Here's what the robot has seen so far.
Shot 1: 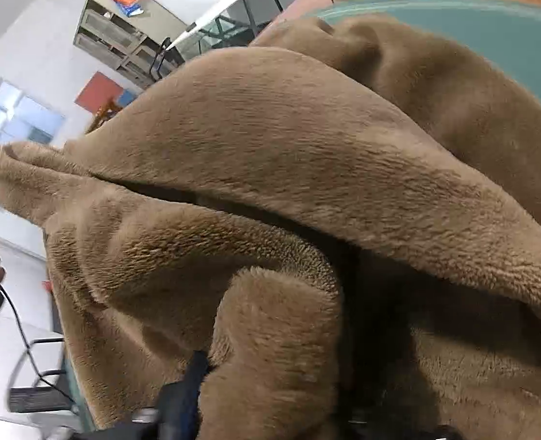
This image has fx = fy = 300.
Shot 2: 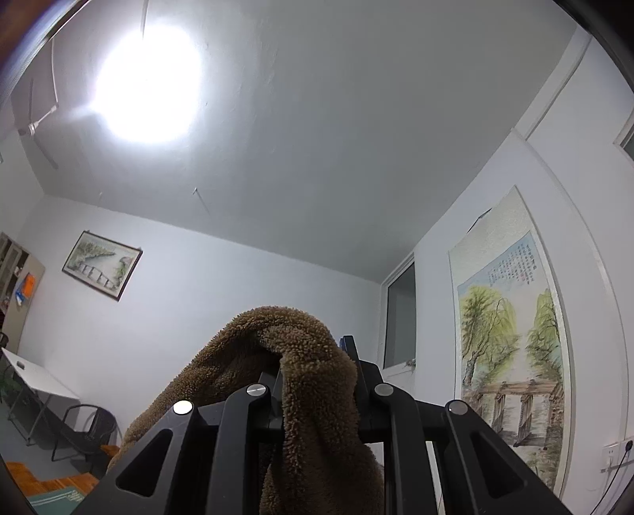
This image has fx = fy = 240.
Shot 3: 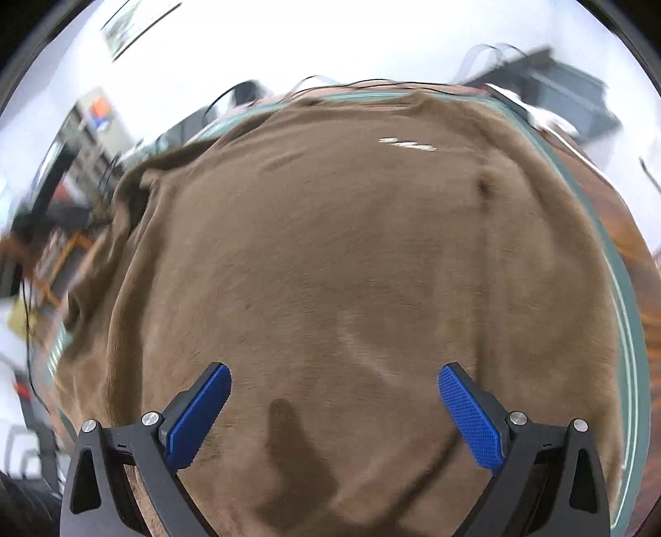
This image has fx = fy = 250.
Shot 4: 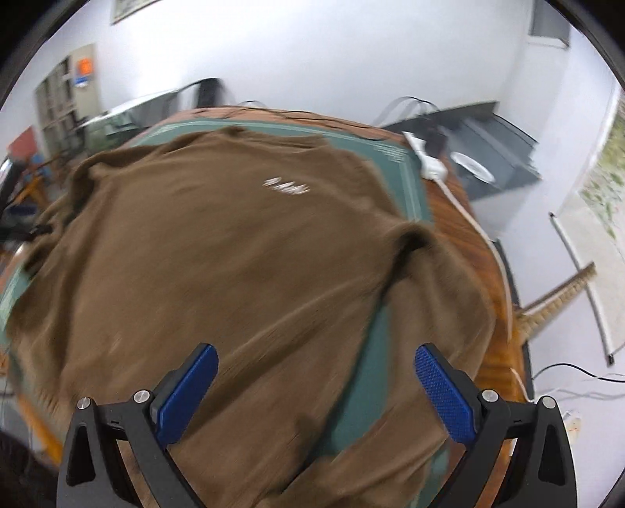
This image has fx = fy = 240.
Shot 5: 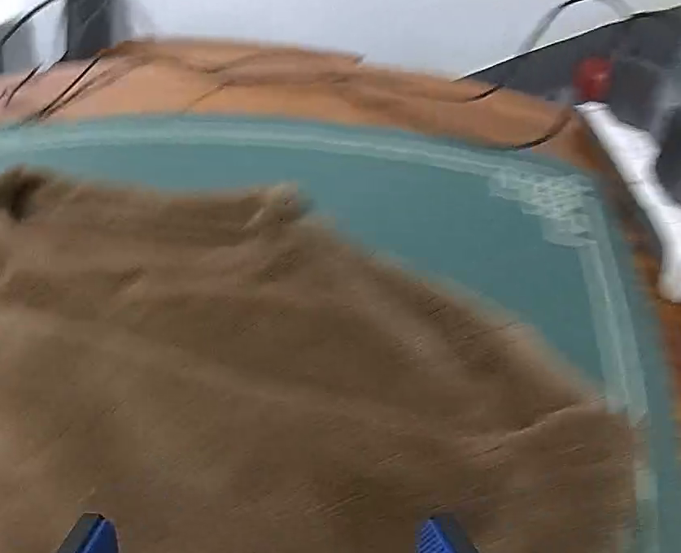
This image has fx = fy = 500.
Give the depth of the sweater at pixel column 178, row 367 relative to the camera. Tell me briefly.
Roughly 19.0 cm.
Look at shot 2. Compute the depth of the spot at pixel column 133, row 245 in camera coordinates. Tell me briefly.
About 218.5 cm.
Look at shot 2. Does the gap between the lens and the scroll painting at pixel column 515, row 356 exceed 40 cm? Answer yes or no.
yes
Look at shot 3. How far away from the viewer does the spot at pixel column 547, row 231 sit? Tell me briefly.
The depth is 14.6 cm.
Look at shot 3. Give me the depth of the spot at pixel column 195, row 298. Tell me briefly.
I'd say 18.7 cm.
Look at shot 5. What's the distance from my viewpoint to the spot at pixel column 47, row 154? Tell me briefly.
The depth is 38.3 cm.
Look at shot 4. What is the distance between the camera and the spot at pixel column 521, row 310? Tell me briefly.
I'd estimate 77.7 cm.
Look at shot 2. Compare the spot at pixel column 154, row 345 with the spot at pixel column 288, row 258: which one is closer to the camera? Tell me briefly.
The spot at pixel column 154, row 345 is closest.
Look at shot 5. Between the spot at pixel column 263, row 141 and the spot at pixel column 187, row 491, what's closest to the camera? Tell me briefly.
Going with the spot at pixel column 187, row 491.
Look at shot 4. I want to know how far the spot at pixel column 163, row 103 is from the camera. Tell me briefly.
It's 153.8 cm away.
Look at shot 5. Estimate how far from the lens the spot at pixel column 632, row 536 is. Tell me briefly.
About 16.6 cm.
